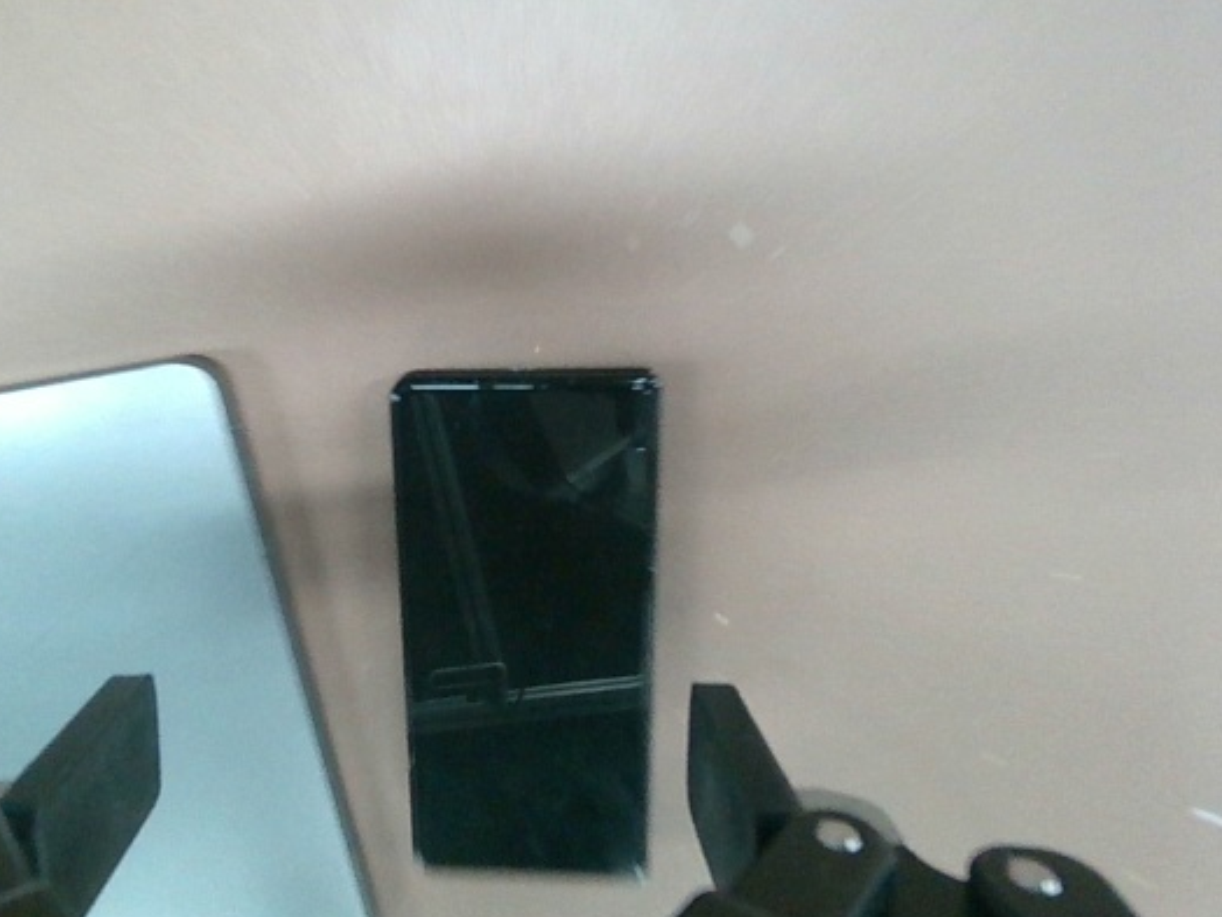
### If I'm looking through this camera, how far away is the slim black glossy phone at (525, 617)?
249 millimetres

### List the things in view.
Glossy black phone-like slab, silvery flat panel, dark gripper fingers

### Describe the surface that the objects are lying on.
A plain, light beige-grey surface

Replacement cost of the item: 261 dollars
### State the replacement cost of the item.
The replacement cost of the item is 261 dollars.

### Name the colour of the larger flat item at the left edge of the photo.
Silvery light blue

